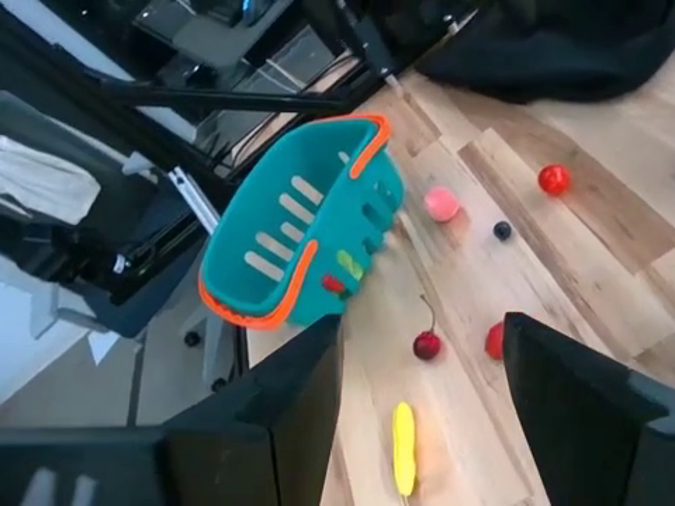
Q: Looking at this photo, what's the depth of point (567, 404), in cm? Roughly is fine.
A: 7 centimeters
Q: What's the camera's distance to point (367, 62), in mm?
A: 660 millimeters
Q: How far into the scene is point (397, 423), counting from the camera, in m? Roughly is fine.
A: 0.35 meters
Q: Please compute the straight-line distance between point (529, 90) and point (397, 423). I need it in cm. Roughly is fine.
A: 35 centimeters
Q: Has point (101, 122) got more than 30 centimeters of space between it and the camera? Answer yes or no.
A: Yes
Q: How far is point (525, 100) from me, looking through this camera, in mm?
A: 452 millimeters
